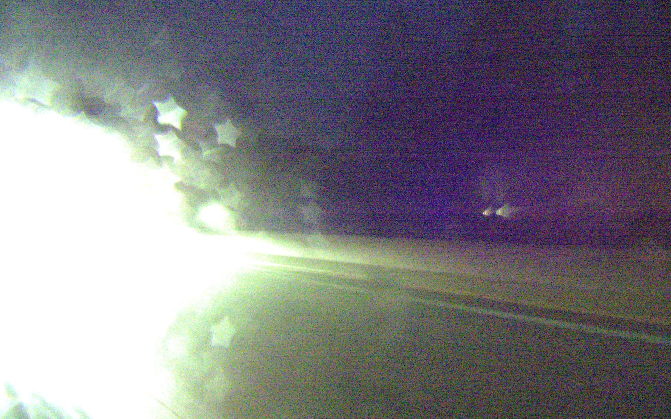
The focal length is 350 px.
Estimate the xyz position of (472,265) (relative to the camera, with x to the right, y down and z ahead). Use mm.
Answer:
(2496, 975, 6124)

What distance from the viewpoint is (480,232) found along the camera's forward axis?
7.27m

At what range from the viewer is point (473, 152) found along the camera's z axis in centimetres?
3297

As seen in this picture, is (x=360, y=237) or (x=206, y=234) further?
(x=206, y=234)

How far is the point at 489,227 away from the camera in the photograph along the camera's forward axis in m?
7.55

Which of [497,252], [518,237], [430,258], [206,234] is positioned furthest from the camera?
[206,234]

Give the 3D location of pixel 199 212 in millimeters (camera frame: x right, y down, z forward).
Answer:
(-6516, 176, 17287)

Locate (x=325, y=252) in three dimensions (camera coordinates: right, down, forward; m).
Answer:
(-0.13, 1.04, 8.37)

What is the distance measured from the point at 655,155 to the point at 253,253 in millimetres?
33605

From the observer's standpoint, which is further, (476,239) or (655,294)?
(476,239)

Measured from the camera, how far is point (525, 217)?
7806 mm

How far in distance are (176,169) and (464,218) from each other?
22.0 feet

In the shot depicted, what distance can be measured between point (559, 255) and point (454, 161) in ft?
99.9

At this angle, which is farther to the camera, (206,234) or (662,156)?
(662,156)

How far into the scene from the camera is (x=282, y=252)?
933 cm

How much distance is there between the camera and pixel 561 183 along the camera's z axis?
1306 inches

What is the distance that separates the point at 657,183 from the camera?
26975mm

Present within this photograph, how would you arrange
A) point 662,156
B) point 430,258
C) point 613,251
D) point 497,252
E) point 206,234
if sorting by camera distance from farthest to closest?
point 662,156 > point 206,234 > point 430,258 > point 497,252 > point 613,251

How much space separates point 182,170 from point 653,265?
6084mm

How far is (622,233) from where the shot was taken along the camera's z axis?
6.45m

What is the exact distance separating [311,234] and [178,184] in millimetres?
5067

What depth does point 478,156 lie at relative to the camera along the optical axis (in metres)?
32.9

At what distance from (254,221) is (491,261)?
823 cm
